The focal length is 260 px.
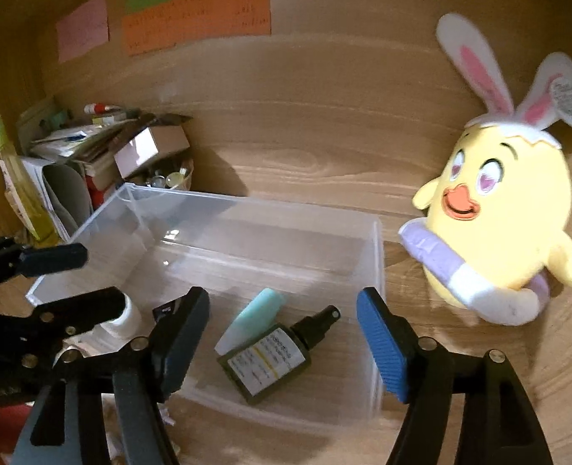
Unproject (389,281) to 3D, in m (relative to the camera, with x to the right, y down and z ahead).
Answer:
(0.104, 0.049, 0.243)

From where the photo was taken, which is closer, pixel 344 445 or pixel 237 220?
pixel 344 445

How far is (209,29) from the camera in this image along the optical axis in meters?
0.214

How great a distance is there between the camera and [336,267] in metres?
0.245

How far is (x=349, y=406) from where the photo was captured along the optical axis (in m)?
0.157

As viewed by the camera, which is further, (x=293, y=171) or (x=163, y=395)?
(x=293, y=171)

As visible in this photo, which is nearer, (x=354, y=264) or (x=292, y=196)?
(x=354, y=264)

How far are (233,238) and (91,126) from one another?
0.741ft

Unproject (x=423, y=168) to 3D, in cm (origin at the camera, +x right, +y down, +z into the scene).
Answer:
(16.3, -7.4, 27.0)

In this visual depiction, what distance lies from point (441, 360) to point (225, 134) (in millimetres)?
314

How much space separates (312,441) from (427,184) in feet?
0.934

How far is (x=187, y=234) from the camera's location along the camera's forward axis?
26.3 centimetres

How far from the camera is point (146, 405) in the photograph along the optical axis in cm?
4.8

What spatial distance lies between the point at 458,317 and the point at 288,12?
348mm

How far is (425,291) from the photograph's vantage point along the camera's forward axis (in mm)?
231

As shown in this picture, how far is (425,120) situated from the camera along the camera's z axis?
9.18 inches

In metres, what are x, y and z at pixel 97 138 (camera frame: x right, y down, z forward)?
(-0.220, -0.109, 0.229)

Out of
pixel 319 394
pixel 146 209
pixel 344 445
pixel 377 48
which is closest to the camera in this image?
pixel 344 445

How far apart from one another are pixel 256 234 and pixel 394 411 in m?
0.195

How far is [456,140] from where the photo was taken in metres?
0.235

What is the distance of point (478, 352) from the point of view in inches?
6.79

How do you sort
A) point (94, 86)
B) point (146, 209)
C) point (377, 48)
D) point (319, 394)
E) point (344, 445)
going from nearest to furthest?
point (344, 445) < point (319, 394) < point (377, 48) < point (146, 209) < point (94, 86)

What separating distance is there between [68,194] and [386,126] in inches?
15.17
